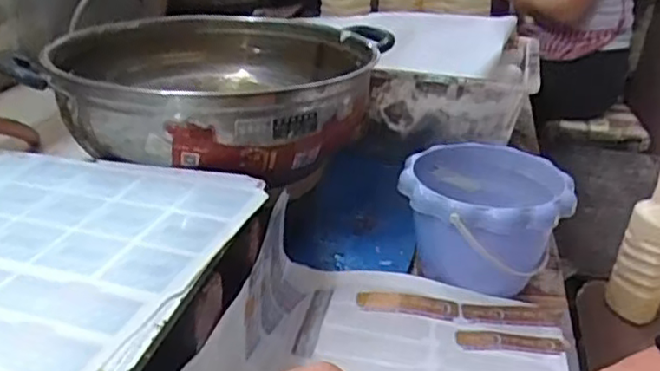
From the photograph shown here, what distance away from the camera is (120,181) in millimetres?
539

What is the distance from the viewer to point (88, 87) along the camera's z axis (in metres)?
0.548

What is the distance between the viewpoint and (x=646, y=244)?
3.356ft

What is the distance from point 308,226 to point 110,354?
356 mm

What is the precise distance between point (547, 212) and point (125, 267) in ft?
1.144

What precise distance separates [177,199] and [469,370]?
0.897ft

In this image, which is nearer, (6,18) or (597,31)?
(6,18)

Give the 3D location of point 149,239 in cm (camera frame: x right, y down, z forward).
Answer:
(-12.5, 3.7, 45.6)

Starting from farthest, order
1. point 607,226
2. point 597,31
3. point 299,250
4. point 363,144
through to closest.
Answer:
1. point 597,31
2. point 607,226
3. point 363,144
4. point 299,250

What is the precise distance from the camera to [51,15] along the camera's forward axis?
1.193m

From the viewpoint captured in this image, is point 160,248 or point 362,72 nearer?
point 160,248

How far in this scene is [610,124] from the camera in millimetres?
2101

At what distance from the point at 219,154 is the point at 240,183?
0.123 ft

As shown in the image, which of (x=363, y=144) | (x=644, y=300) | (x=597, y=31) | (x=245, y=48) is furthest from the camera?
(x=597, y=31)

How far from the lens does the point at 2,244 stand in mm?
451

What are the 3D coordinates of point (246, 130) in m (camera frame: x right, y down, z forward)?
(-0.069, -0.046, 0.549)

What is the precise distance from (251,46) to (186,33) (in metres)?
0.082

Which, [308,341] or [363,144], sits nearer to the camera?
[308,341]

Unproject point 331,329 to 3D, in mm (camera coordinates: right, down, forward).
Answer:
(1, 124, 572)

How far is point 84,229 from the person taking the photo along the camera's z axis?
46.9 centimetres

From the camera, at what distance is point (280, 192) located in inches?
23.86

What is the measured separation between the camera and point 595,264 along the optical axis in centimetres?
134.0

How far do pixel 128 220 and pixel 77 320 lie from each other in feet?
0.368
